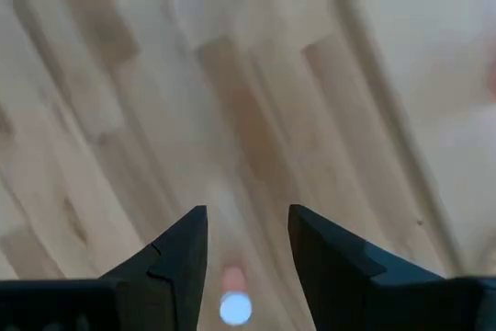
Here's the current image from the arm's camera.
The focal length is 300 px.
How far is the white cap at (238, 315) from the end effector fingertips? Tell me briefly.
The gap is 17.9 cm.
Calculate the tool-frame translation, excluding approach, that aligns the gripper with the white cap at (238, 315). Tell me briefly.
Go 0.1 cm right and 15.1 cm down.
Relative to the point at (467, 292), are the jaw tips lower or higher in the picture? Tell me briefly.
In the picture, the jaw tips appear higher than the point at (467, 292).
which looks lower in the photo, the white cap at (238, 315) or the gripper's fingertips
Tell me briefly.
The white cap at (238, 315) is lower in the photo.
